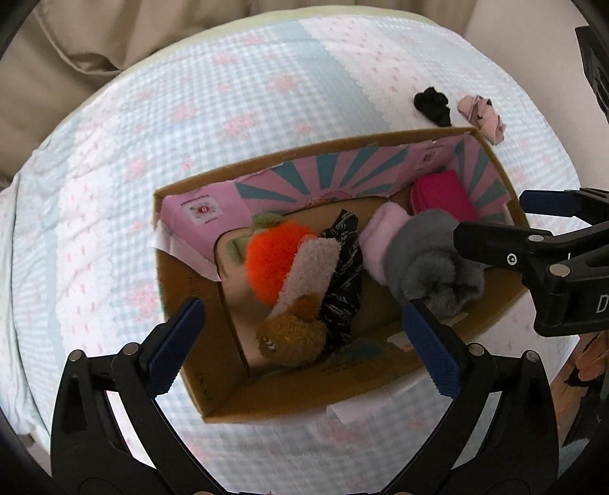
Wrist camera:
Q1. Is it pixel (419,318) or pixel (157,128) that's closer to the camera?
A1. Going with pixel (419,318).

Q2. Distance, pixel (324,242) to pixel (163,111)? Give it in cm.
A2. About 35.4 cm apart.

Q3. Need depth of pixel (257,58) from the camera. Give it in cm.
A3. Roughly 33.3 cm.

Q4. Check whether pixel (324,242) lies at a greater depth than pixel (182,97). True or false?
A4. false

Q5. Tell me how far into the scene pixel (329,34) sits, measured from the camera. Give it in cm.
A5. Close to 35.7 cm.

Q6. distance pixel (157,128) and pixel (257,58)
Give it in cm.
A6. roughly 21.6 cm

